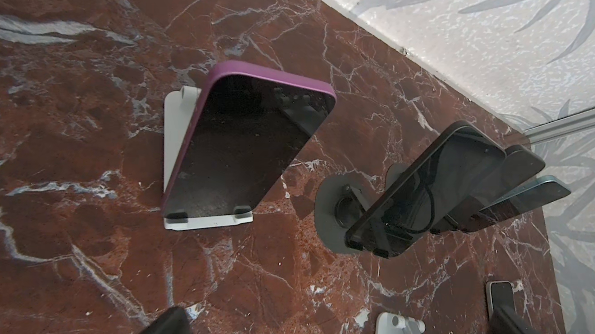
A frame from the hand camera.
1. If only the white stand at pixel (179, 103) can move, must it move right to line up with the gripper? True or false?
true
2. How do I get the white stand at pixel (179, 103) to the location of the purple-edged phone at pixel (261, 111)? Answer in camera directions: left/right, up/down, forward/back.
right by 9.3 cm; down by 1.8 cm; back by 9.6 cm
